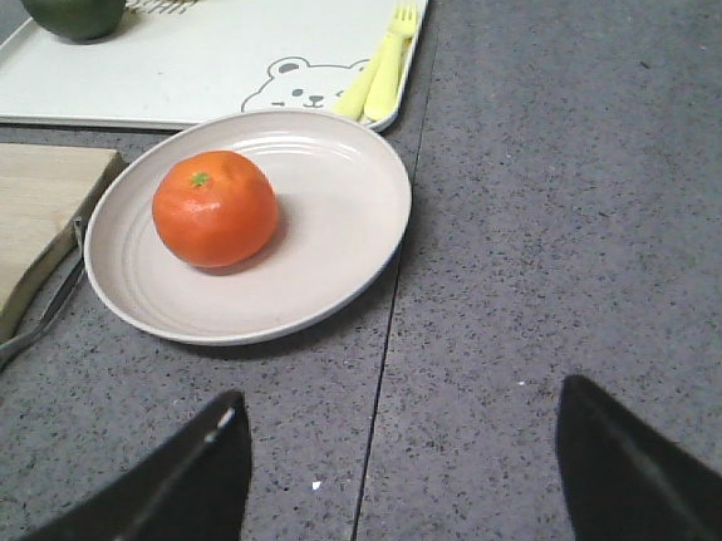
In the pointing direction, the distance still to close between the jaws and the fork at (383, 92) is 39.1 centimetres.
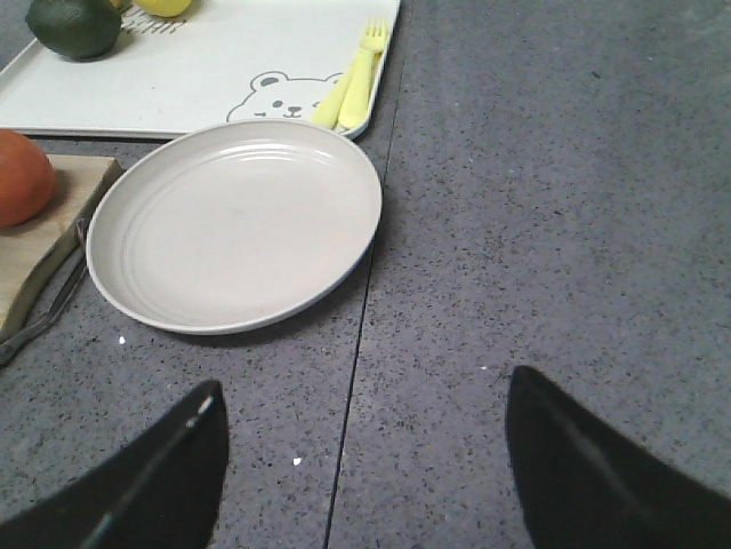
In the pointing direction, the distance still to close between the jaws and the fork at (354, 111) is 38.1 centimetres.
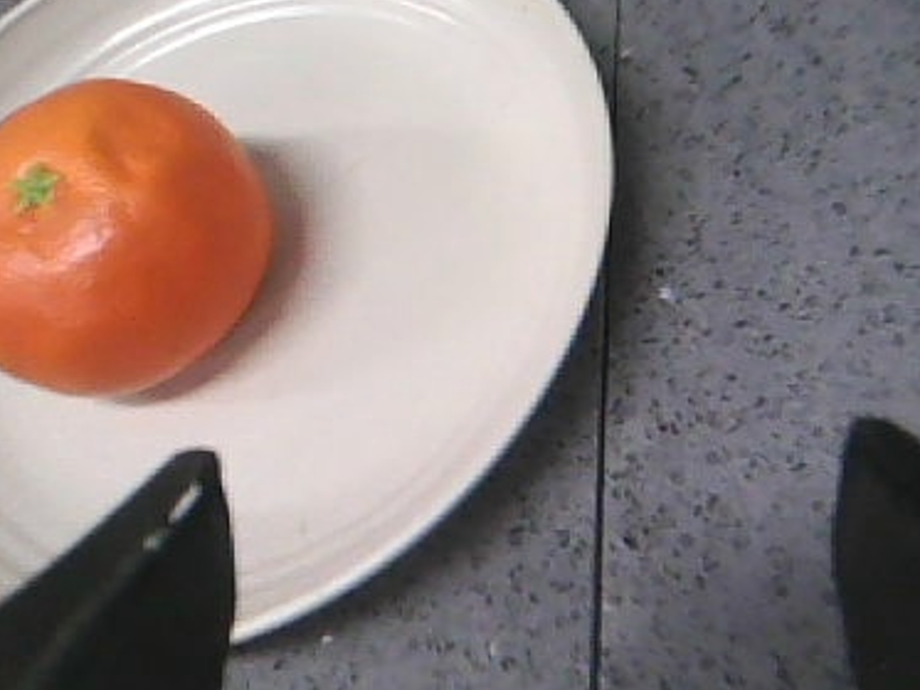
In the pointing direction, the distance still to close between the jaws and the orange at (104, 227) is 13.4 centimetres.
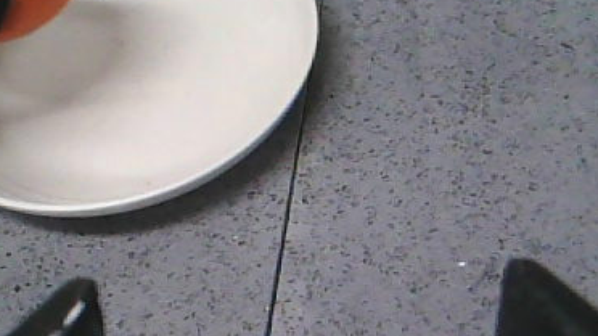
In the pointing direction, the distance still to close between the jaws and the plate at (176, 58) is 28.7 centimetres.
